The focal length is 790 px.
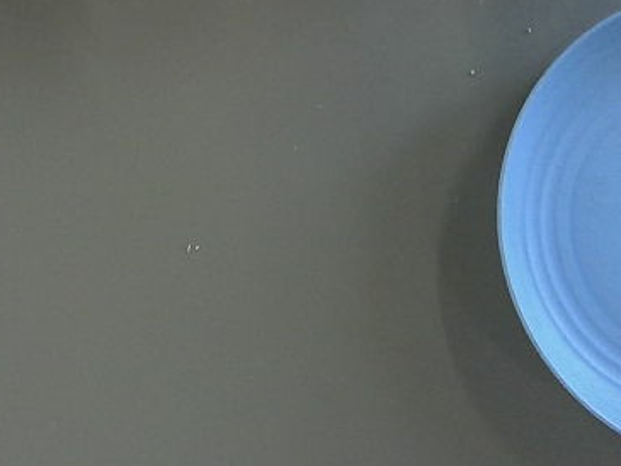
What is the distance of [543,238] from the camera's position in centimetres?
38.7

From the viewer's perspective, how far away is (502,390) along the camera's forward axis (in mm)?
389

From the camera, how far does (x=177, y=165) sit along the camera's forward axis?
0.378 m

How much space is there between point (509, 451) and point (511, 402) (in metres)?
0.023

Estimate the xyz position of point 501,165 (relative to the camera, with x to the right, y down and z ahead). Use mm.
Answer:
(94, -33, 394)

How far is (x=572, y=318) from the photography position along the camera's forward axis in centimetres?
38.4

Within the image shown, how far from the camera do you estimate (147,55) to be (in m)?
0.379

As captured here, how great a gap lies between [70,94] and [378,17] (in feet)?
0.512

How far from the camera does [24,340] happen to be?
368mm

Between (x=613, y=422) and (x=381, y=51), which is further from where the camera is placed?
(x=381, y=51)

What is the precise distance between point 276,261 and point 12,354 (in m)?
0.130

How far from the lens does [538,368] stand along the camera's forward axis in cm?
39.1

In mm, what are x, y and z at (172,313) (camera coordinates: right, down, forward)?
(-65, 38, 375)

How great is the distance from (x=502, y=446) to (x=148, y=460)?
167mm

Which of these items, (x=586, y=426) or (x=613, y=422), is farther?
(x=586, y=426)

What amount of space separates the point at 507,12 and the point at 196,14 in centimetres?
15.6

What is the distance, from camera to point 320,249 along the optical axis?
383 mm

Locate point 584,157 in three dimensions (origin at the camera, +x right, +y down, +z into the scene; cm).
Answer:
(13.5, -3.8, 39.5)

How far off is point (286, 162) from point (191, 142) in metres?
0.047

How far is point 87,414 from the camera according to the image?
14.53 inches
